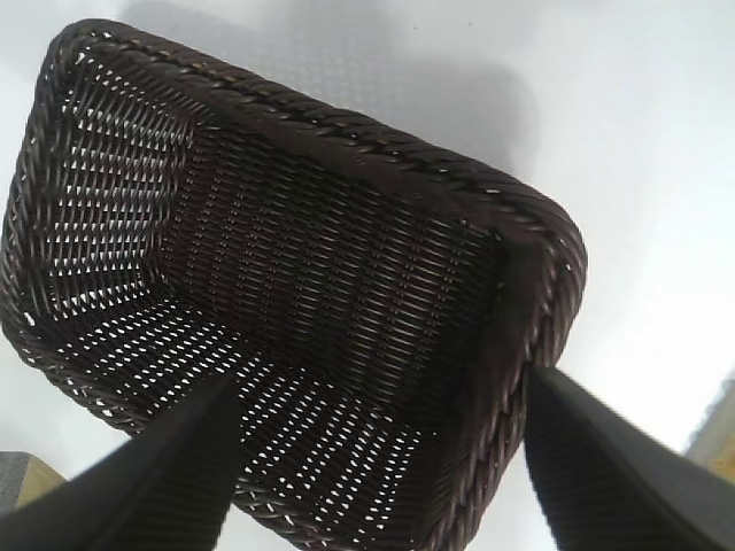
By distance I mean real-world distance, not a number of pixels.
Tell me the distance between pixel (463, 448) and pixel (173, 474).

164 millimetres

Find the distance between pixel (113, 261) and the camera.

342 millimetres

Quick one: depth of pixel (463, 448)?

232 millimetres

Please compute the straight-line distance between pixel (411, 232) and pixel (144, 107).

159 millimetres

